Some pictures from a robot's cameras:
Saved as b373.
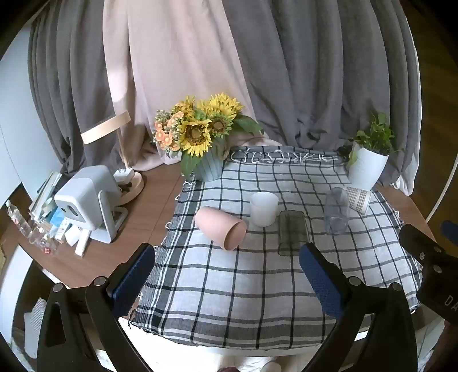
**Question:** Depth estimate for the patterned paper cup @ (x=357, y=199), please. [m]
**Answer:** 0.391

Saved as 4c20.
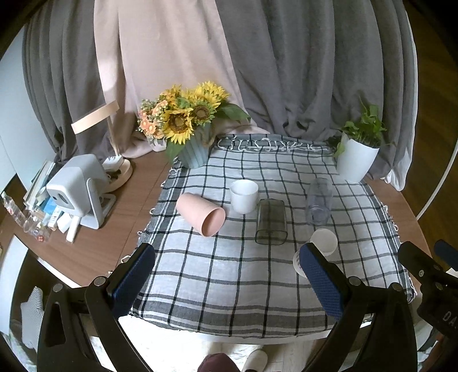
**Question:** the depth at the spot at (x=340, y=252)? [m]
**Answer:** 0.332

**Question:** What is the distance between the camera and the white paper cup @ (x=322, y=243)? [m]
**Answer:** 0.262

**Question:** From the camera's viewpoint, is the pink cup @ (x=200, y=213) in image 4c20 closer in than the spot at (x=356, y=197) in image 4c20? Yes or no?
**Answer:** yes

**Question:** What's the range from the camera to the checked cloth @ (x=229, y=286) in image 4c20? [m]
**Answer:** 0.309

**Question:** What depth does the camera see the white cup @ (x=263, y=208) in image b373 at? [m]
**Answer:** 0.381

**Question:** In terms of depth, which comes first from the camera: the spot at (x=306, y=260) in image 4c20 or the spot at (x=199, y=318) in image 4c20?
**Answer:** spot at (x=306, y=260) in image 4c20

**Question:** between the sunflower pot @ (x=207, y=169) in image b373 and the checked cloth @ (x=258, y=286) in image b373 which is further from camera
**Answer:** sunflower pot

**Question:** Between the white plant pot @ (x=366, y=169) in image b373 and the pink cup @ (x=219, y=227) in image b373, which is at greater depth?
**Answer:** white plant pot

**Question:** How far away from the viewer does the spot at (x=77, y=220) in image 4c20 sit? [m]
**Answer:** 0.420

